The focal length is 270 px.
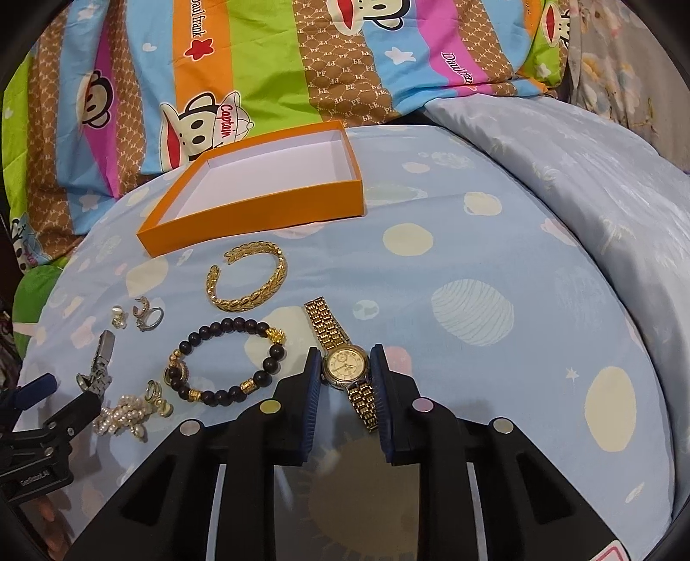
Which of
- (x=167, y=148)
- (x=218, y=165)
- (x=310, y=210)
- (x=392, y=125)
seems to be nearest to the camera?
(x=310, y=210)

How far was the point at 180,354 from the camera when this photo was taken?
0.136 m

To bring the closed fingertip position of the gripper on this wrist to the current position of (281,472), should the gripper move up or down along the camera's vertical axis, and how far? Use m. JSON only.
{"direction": "down", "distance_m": 0.044}

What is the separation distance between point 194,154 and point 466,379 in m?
0.563

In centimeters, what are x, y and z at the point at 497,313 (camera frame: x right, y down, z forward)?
(8.6, 1.3, 13.5)

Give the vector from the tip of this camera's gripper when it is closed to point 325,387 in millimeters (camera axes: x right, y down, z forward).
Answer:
(-11, 9, -9)

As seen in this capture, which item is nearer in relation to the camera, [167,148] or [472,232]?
[472,232]

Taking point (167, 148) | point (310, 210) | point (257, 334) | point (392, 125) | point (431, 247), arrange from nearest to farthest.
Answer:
point (257, 334), point (431, 247), point (310, 210), point (392, 125), point (167, 148)

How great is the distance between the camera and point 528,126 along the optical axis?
27.9 cm

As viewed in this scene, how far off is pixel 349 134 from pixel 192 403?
1.252 feet

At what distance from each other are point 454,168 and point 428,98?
0.246 metres

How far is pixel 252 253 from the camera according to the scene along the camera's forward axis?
0.190 metres

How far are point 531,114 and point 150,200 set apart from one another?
0.663 meters

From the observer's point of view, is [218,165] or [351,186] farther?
[218,165]

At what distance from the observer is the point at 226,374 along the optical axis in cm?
13.0

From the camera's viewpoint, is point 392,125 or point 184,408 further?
point 392,125

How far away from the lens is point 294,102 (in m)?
0.424

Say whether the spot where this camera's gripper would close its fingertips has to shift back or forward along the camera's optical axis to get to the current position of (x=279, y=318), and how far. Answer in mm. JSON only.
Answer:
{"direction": "forward", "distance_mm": 21}

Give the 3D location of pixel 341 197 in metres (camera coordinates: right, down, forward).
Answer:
(-0.004, -0.070, 0.193)

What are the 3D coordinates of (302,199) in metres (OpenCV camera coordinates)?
(-0.033, -0.068, 0.190)

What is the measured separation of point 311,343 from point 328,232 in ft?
0.301

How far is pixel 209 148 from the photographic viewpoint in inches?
16.34

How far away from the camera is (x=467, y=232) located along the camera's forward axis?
181mm

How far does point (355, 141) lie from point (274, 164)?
0.373ft

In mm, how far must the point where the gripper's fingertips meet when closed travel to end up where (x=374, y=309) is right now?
34

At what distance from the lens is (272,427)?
7.0 cm

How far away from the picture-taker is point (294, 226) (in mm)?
207
